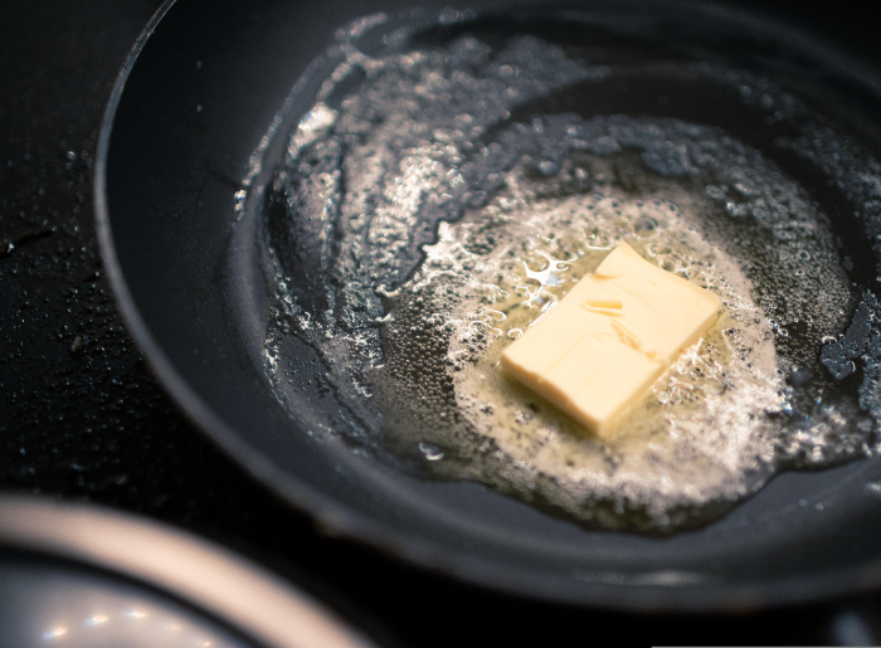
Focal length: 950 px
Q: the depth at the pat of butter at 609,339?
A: The distance between the lens and the pat of butter at 609,339 is 9 inches.
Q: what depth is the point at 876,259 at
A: The point at 876,259 is at a depth of 10 inches.
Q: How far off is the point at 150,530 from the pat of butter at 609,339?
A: Measured in 3D, the distance from the pat of butter at 609,339 to the point at 150,530 is 4 inches.
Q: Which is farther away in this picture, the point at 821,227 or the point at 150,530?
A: Of the point at 821,227 and the point at 150,530, the one sitting further away is the point at 821,227.
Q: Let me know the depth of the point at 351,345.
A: The point at 351,345 is at a depth of 9 inches.
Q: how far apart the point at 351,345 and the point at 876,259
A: In the real scene, the point at 351,345 and the point at 876,259 are separated by 5 inches, point to point.
